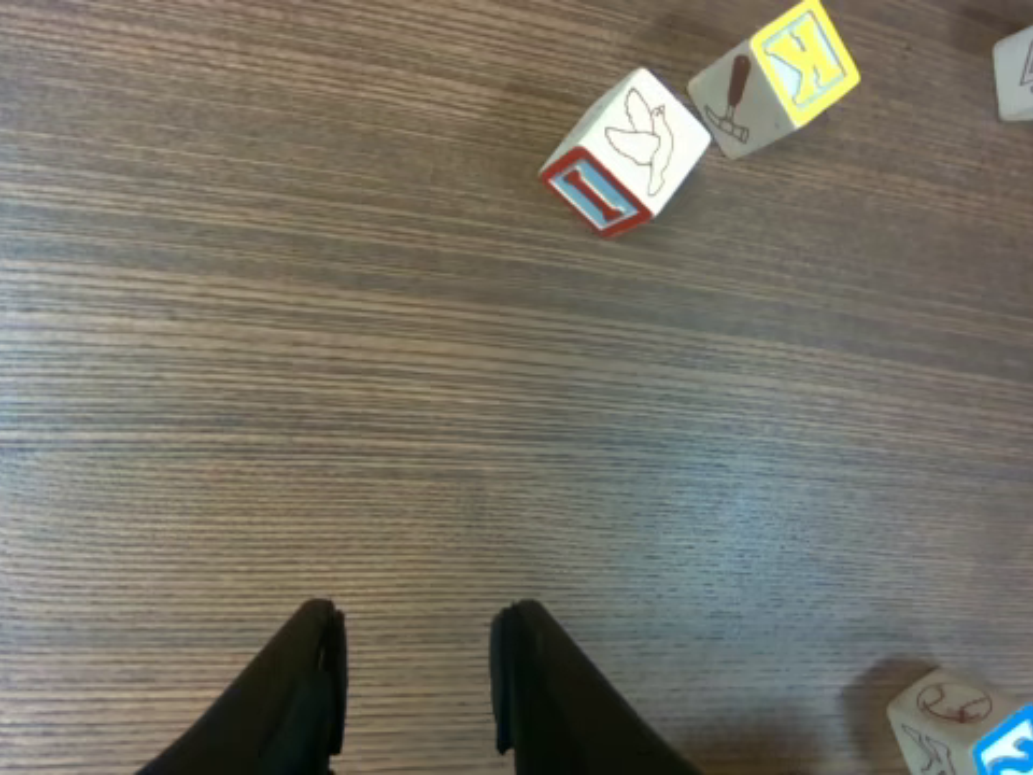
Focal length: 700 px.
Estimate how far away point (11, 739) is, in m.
0.18
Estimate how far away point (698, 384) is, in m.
0.23
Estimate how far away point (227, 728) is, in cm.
6.0
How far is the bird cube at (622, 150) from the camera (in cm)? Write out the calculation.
True span ≈ 3.2 cm
Edges: (585, 116), (671, 195)
Span in pixels = √((671 - 585)² + (195 - 116)²) = 117 px
Distance from the camera = focal length × true span / span in pixels = 700 × 3.2 / 117 = 19.1 cm
